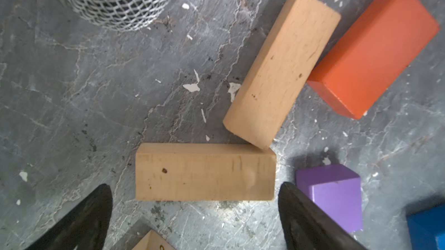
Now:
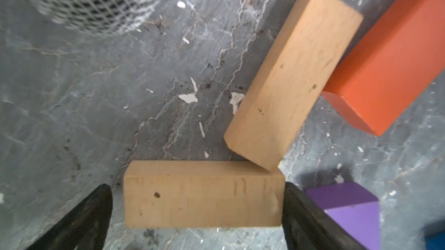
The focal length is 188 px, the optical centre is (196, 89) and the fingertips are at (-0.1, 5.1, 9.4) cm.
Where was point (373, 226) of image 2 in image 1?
[357, 202]
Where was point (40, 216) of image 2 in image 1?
[59, 194]
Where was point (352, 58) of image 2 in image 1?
[335, 51]
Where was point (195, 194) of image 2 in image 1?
[197, 170]
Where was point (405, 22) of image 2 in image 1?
[377, 20]
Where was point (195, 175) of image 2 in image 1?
[198, 153]
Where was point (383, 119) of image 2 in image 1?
[361, 104]
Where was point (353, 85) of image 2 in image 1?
[334, 74]
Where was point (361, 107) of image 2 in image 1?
[342, 93]
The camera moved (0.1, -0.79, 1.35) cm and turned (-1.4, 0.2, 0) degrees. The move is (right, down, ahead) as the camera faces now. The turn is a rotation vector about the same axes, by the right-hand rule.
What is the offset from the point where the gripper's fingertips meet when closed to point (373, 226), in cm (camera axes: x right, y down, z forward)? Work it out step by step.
Match in image 1: (357, 202)
Lens distortion: small
With the camera's turn undone = (357, 202) rotated by (1.4, -0.2, 0) degrees = (354, 196)
Disparity in y = 196 - 226 = -30 px
Pixels from centre = 196 - 89 = 107 px
Depth = (focal length * move down - pixels from centre * move ahead) / disparity = (188 * (-0.79) - 107 * 1.35) / (-30) = (-148.52 - 144.45) / (-30) = -292.97 / (-30) = 9.8 cm
Right of the camera ~ 9.3 cm
Down from the camera ~ 6.7 cm
Offset = (right, down, depth) - fingertips = (9.3, 6.7, 9.8) - (-0.1, 5.1, 9.4) = (9.4, 1.6, 0.4) cm
Between the fingers? no
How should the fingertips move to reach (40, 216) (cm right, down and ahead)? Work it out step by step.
Match in image 1: (59, 194)
Lens distortion: small
With the camera's turn undone = (59, 194) rotated by (1.4, -0.2, 0) degrees = (60, 188)
Disparity in y = 188 - 216 = -28 px
Pixels from centre = 188 - 89 = 99 px
Depth = (focal length * move down - pixels from centre * move ahead) / disparity = (188 * (-0.79) - 99 * 1.35) / (-28) = (-148.52 - 133.65) / (-28) = -282.17 / (-28) = 10.1 cm
Right of the camera ~ -8.4 cm
Down from the camera ~ 6.5 cm
Offset = (right, down, depth) - fingertips = (-8.4, 6.5, 10.1) - (-0.1, 5.1, 9.4) = (-8.3, 1.4, 0.7) cm
Between the fingers? no
